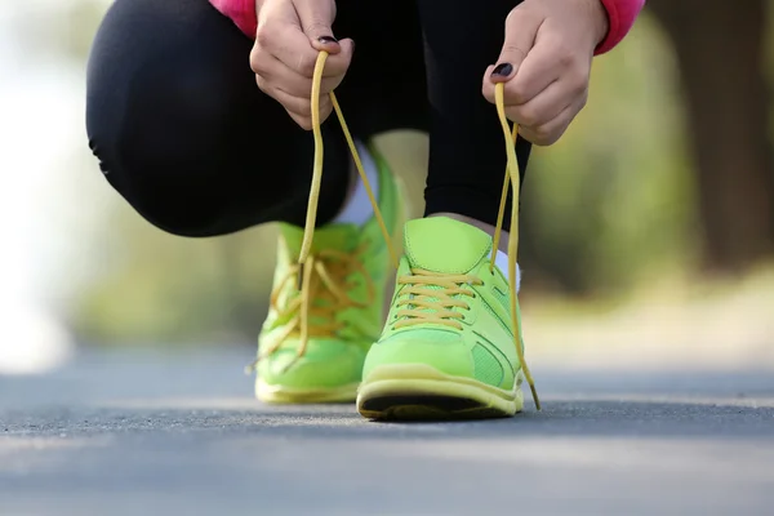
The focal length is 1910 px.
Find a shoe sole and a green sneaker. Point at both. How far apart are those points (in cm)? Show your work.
Shoe sole: pixel (432, 396), depth ≈ 116.5 cm
Green sneaker: pixel (328, 306), depth ≈ 148.9 cm
Gap across the image ≈ 8.7 cm
Depth gap = 148.9 − 116.5 = 32.4 cm
Total distance = √(gap across the image² + depth gap²) = √(8.7² + 32.4²) = 33.5 cm
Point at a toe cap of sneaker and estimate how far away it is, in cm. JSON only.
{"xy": [422, 352], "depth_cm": 116.4}
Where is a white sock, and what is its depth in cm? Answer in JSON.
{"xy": [360, 194], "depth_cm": 151.8}
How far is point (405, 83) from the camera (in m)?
1.494
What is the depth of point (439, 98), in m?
1.281
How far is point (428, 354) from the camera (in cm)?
116.4
